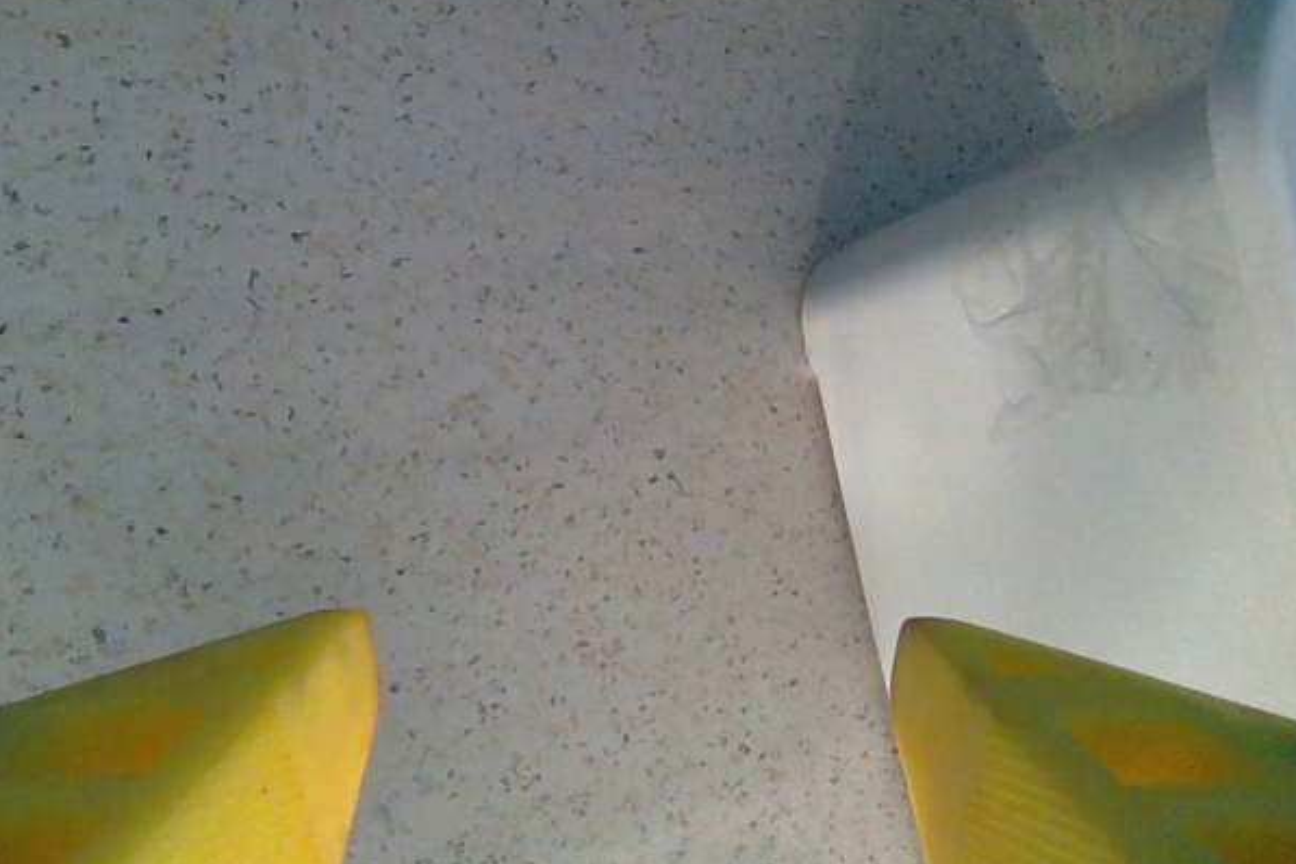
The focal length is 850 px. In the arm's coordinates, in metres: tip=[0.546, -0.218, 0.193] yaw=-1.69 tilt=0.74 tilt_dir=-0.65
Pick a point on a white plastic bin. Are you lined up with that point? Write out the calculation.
White plastic bin: pixel (1062, 361)
Spot straight below the gripper: (393, 546)
Error right in the picture ≈ 0.135 m
Error up in the picture ≈ 0.047 m
Picture right, in the arm's axes = (cos(yaw), sin(yaw)) = (cos(-1.69), sin(-1.69)) = (-0.119, -0.993)
Picture up, in the arm's axes = (-sin(yaw), cos(yaw)) = (0.993, -0.119)
Move = error right * picture right + error up * picture up = 0.135 * (-0.119, -0.993) + 0.047 * (0.993, -0.119) = (0.031, -0.140) m
New position = tip + move = (0.546, -0.218) + (0.031, -0.140) = (0.577, -0.358) m
Length of the move = sqrt(0.031^2 + (-0.140)^2) = 0.143 m
Lined up (within 0.02 m)? 0.143 >= 0.02, so no
